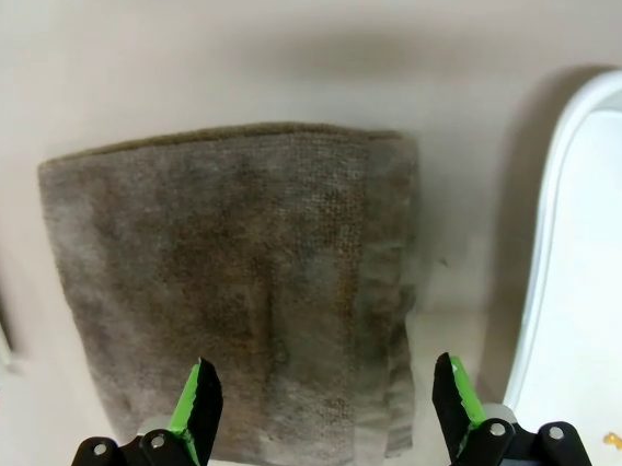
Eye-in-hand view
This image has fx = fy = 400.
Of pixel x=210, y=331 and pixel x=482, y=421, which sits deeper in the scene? Pixel x=210, y=331.
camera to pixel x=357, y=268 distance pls 15.1 centimetres.
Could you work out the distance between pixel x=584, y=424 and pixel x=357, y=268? 17.6 centimetres.
